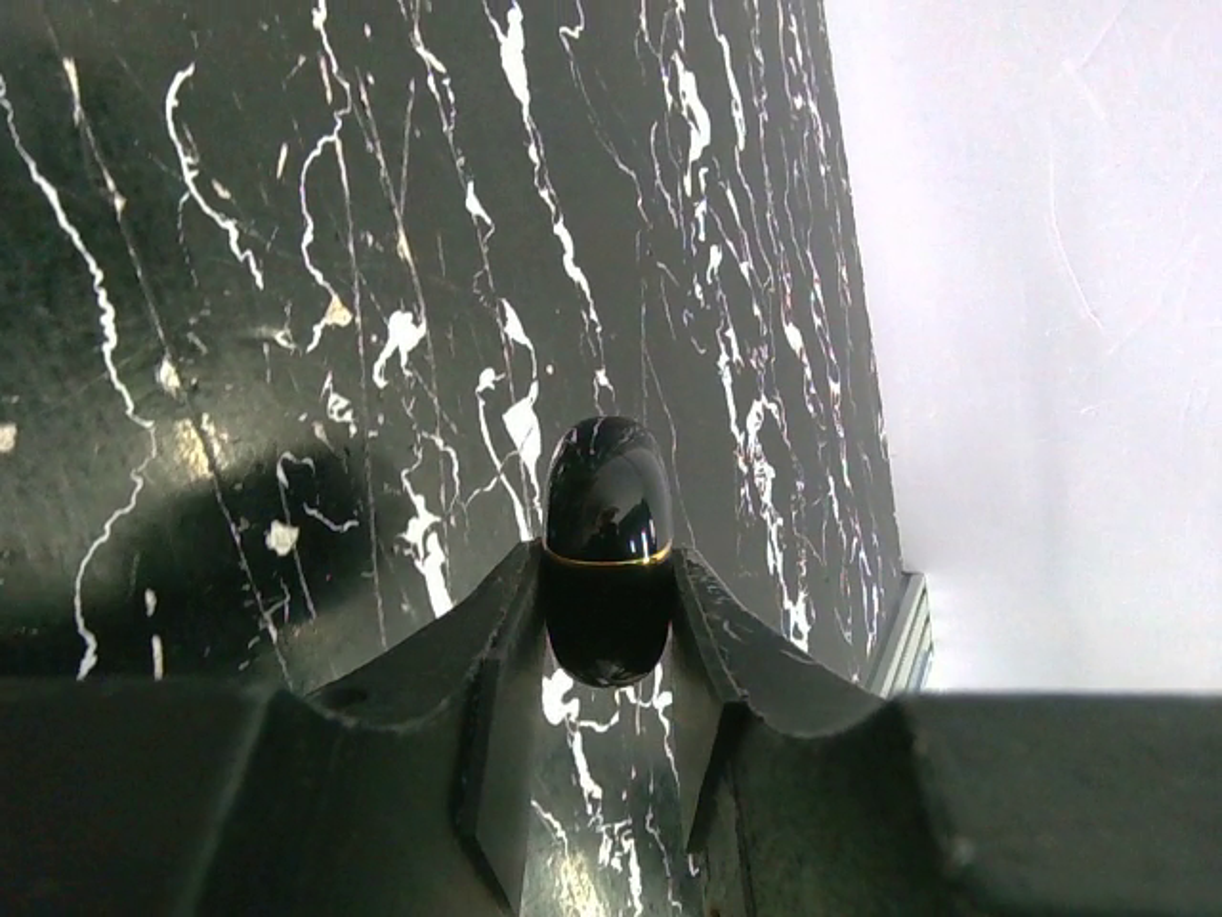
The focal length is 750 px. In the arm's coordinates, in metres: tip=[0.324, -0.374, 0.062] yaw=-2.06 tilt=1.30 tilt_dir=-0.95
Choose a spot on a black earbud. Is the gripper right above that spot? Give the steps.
Black earbud: at (608, 533)
Going straight down, the gripper lands at: (422, 564)
Error right in the picture ≈ -0.021 m (measured in the arm's xy plane; from this camera angle, the point appears right of the landing spot)
Error up in the picture ≈ 0.003 m
Picture right, in the arm's axes = (cos(yaw), sin(yaw)) = (cos(-2.06), sin(-2.06)) = (-0.470, -0.883)
Picture up, in the arm's axes = (-sin(yaw), cos(yaw)) = (0.883, -0.470)
Move = error right × picture right + error up × picture up = -0.021 × (-0.470, -0.883) + 0.003 × (0.883, -0.470) = (0.013, 0.017) m
Target = tip + move = (0.324, -0.374) + (0.013, 0.017) = (0.337, -0.357) m
Distance to move = √(0.013² + 0.017²) = 0.021 m
Lined up (within 0.02 m)? 0.021 ≥ 0.02, so no
